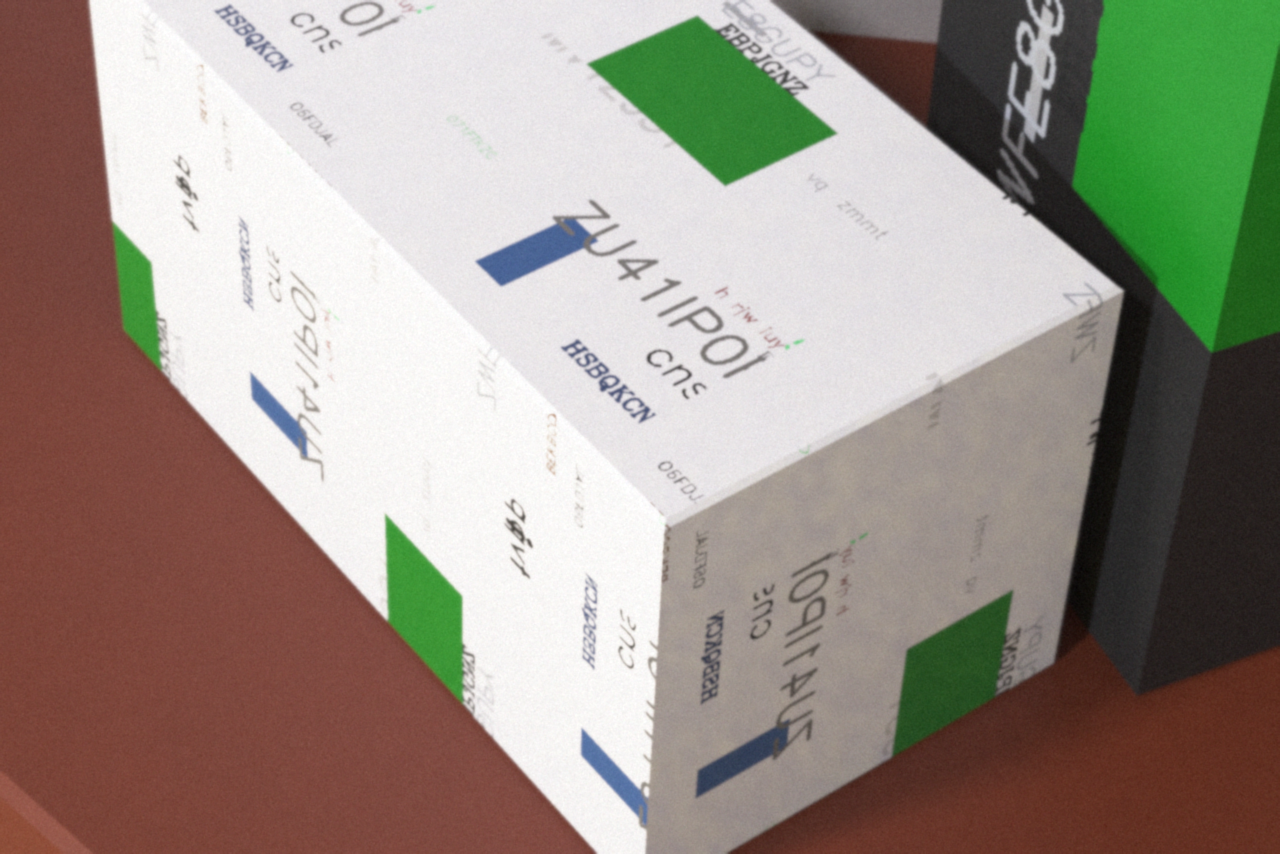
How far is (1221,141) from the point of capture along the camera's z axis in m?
0.407

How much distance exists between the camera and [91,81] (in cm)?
56.4

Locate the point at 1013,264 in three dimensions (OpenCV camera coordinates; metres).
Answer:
(0.049, -0.021, 0.426)

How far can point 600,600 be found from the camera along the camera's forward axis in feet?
1.359

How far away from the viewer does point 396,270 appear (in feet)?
1.391

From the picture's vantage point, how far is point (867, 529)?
0.421m

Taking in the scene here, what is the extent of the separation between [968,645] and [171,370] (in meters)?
0.135

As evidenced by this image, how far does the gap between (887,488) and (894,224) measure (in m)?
0.037

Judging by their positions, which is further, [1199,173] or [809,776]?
[809,776]

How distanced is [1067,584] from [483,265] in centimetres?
10.0

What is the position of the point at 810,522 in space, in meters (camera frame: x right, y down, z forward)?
(0.021, 0.012, 0.411)

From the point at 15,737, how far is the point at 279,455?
5.8 cm

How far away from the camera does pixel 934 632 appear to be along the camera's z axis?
0.448 metres

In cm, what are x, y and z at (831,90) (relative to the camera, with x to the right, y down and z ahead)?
(2.6, -4.6, 45.0)

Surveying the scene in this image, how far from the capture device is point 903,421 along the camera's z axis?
41.0cm

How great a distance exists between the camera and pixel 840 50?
0.577m

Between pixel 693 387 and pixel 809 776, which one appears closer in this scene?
pixel 693 387

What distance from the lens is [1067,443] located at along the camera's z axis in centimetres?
44.0

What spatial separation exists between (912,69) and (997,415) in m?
0.162

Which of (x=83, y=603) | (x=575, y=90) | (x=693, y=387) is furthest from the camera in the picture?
(x=83, y=603)

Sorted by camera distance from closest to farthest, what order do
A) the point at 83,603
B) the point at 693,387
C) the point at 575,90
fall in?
1. the point at 693,387
2. the point at 575,90
3. the point at 83,603

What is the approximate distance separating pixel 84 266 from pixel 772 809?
0.511 feet

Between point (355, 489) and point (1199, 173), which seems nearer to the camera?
point (1199, 173)
